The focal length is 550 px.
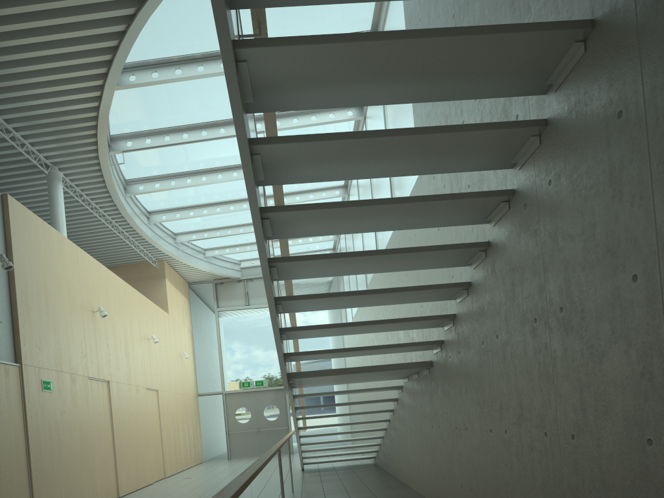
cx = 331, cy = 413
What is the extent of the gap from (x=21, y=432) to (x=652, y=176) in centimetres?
671

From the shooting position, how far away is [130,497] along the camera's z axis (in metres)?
9.48

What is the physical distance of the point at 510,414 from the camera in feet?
12.0

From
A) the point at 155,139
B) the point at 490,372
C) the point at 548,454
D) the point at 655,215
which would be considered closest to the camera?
the point at 655,215

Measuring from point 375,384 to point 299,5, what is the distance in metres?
8.31

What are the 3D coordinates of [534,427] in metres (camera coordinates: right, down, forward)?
(1.21, 0.08, 3.29)

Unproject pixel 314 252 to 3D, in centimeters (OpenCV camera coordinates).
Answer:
(-55, -513, 1752)

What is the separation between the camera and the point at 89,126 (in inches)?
300

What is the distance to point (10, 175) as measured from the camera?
339 inches

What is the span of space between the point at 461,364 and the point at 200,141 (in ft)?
21.9

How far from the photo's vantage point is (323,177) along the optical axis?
318 cm

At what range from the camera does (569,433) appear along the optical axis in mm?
2855

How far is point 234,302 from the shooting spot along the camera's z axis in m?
17.5

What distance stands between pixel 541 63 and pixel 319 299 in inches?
83.8

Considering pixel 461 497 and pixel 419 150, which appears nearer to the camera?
pixel 419 150

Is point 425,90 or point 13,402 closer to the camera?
point 425,90

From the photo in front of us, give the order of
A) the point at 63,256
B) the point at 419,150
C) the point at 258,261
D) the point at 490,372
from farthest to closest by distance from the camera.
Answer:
the point at 258,261
the point at 63,256
the point at 490,372
the point at 419,150

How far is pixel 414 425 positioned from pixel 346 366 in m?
10.2

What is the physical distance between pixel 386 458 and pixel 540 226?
707 centimetres

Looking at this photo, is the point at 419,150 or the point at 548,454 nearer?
the point at 419,150

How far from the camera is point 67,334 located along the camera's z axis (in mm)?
7967

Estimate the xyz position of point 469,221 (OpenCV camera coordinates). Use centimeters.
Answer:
(92, -129, 368)

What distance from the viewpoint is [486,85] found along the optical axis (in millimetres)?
2664
